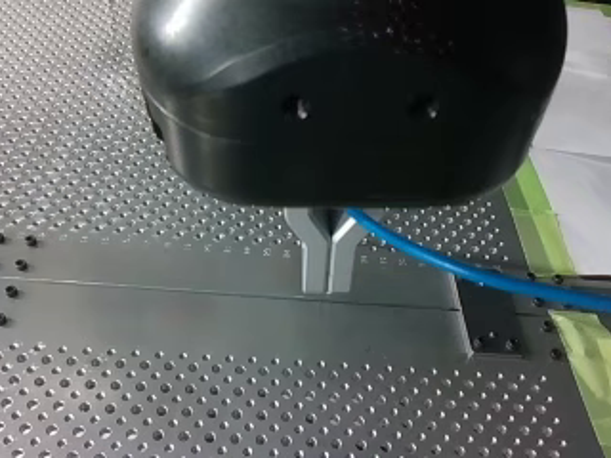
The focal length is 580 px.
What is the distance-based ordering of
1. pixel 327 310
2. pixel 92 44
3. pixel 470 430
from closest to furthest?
pixel 470 430, pixel 327 310, pixel 92 44

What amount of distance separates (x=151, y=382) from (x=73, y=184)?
254mm

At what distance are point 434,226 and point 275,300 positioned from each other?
0.674ft

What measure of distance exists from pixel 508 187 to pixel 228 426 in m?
0.437

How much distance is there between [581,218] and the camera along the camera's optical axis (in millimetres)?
677

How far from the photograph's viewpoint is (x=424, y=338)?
537mm

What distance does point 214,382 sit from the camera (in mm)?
479

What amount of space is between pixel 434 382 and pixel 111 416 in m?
0.271

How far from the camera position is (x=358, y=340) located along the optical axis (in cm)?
52.5

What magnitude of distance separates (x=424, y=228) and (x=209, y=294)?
0.811 ft

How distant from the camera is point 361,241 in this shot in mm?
612

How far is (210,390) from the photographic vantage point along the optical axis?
477 mm

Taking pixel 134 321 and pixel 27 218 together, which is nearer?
pixel 134 321

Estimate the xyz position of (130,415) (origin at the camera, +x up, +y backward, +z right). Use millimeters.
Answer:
(-147, -450, -138)

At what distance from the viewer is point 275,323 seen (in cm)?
52.6

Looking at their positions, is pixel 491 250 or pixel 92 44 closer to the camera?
pixel 491 250

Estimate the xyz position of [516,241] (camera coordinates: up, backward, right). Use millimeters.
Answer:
(-14, -637, 228)

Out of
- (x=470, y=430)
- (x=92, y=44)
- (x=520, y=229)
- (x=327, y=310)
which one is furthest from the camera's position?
(x=92, y=44)

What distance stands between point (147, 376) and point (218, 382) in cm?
5.9

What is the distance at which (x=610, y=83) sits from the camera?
3.058 feet

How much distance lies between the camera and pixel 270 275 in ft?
1.847

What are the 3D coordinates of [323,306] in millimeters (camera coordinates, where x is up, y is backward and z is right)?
(-73, -546, 17)

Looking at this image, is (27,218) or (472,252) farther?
(472,252)
